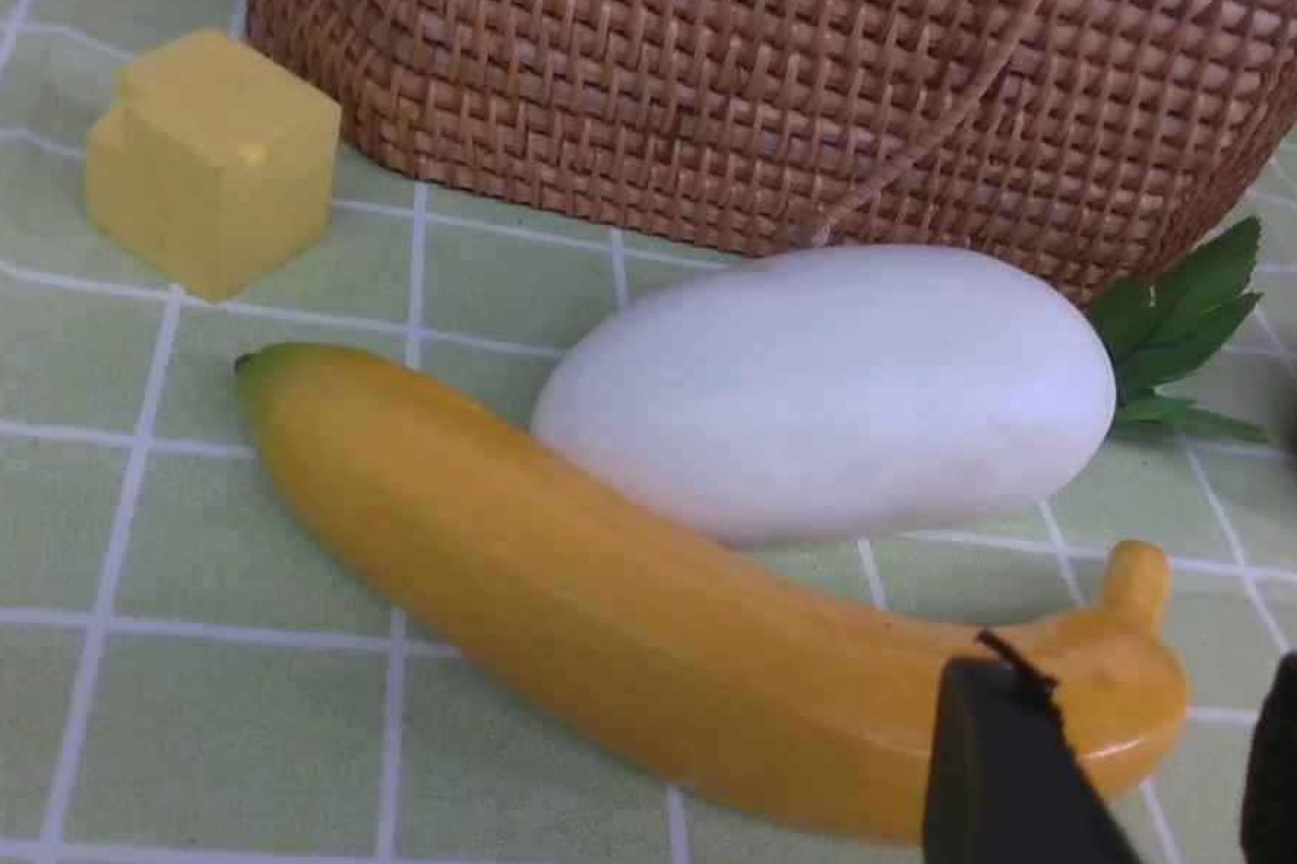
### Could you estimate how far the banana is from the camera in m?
0.209 metres

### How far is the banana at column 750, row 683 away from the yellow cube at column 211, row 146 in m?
0.148 metres

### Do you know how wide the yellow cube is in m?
0.053 metres

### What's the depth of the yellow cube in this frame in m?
0.260 metres

